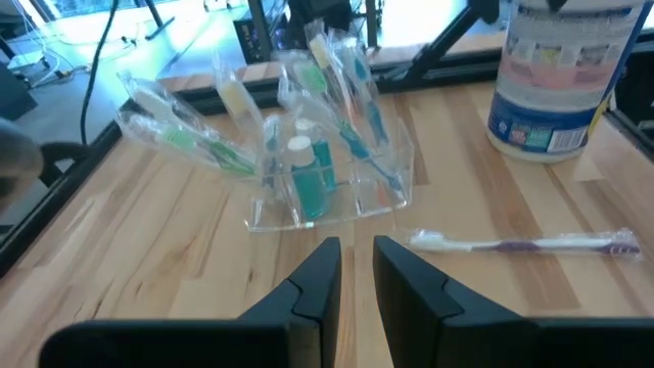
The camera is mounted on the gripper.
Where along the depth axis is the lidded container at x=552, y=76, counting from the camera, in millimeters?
The lidded container at x=552, y=76 sits about 303 millimeters away.
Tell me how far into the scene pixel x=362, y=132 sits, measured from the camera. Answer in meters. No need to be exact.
Looks like 0.28 meters.
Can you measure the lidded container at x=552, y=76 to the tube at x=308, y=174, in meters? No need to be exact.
roughly 0.24 meters
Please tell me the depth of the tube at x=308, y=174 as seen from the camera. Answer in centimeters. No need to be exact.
Roughly 32 centimeters.
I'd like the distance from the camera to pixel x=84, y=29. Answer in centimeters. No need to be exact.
It's roughly 394 centimeters from the lens.
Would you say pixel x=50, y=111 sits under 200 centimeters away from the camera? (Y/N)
N
